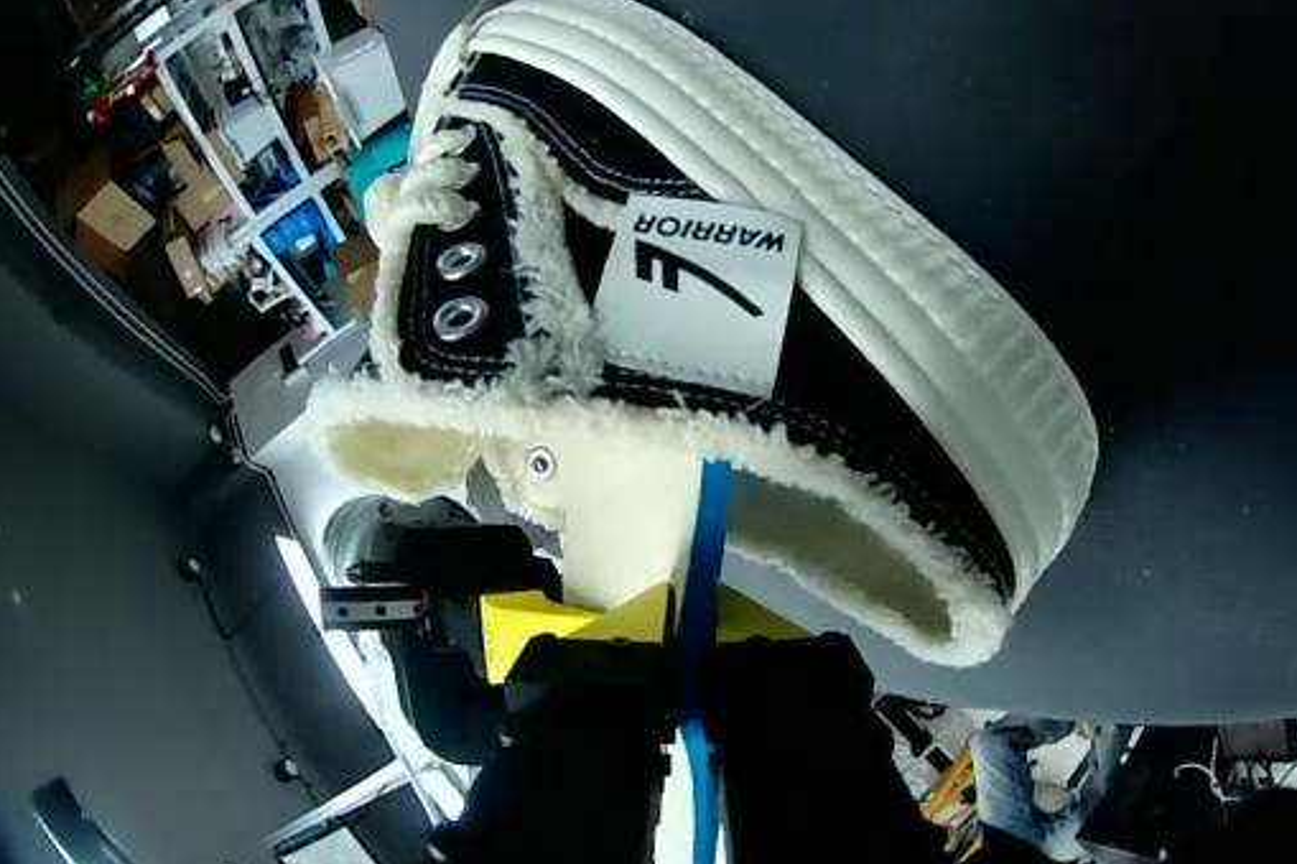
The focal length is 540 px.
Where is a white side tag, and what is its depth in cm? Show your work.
Pixel: (691, 302)
Edges: (604, 272), (789, 309)
Size in the image = √((789 − 604)² + (309 − 272)²) = 189 px
True size ≈ 3.5 cm
Distance from the camera = focal length × true size / size in the image = 540 × 3.5 / 189 = 10.0 cm
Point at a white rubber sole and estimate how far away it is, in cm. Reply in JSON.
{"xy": [964, 355], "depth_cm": 8.7}
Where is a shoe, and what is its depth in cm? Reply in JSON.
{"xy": [913, 442], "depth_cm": 8.5}
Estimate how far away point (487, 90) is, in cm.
12.8
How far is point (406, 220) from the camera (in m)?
0.12
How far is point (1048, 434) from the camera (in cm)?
8.3
